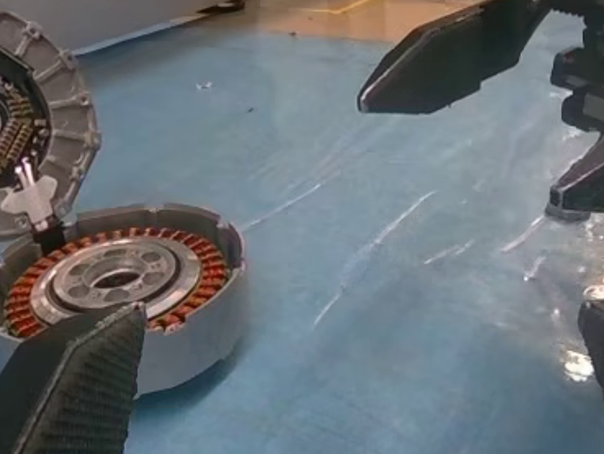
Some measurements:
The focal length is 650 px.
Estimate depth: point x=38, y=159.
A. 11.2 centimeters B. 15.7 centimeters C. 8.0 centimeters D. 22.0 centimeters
D.
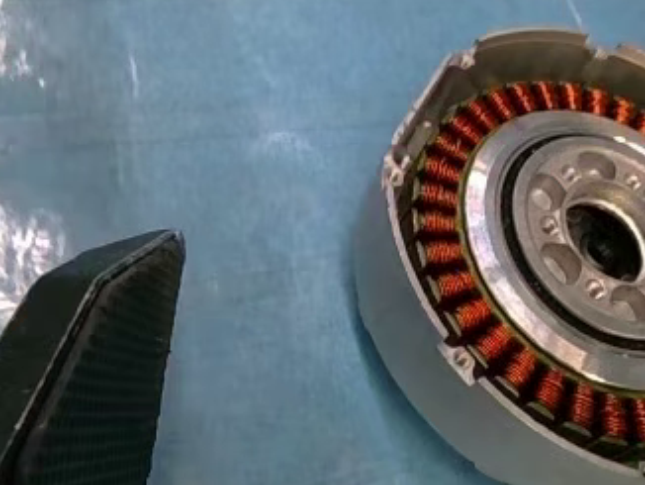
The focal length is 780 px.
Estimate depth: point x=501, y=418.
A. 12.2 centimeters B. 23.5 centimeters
A.
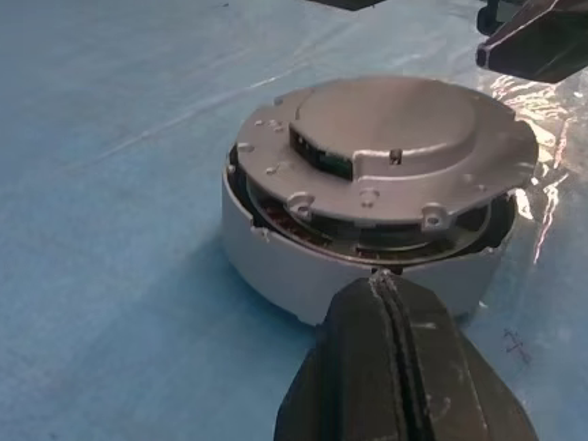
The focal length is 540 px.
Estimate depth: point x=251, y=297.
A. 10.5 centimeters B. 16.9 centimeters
B.
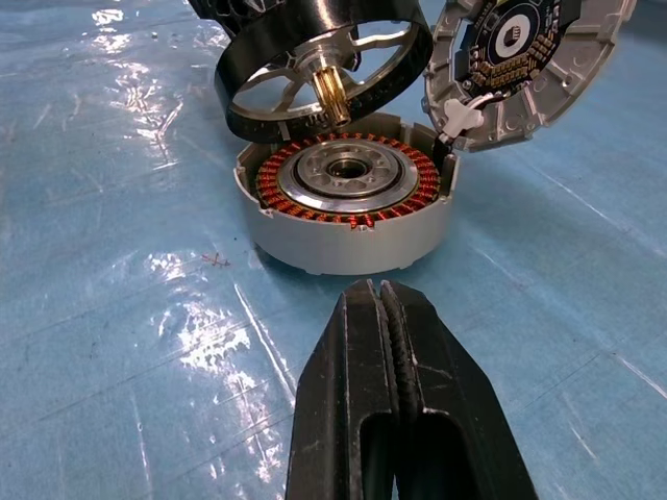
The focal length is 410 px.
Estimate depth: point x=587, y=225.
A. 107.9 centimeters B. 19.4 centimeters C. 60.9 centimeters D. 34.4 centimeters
B.
